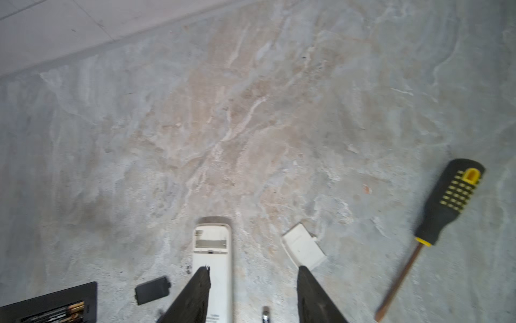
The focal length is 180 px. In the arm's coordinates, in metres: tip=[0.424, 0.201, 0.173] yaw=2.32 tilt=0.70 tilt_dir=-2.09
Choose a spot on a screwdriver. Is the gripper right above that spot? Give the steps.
Screwdriver: at (459, 179)
Where the gripper would land: (274, 237)
Offset right in the image ≈ 0.196 m
Offset up in the image ≈ 0.062 m
Image right, in the arm's axes = (cos(yaw), sin(yaw)) = (cos(2.32), sin(2.32)) = (-0.681, 0.732)
Image up, in the arm's axes = (-sin(yaw), cos(yaw)) = (-0.732, -0.681)
Move = offset right × image right + offset up × image up = 0.196 × (-0.681, 0.732) + 0.062 × (-0.732, -0.681) = (-0.179, 0.101) m
Target = tip + move = (0.424, 0.201) + (-0.179, 0.101) = (0.245, 0.302) m
Length of the move = √((-0.179)² + 0.101²) = 0.206 m
Lined up (within 0.02 m)? 0.206 ≥ 0.02, so no
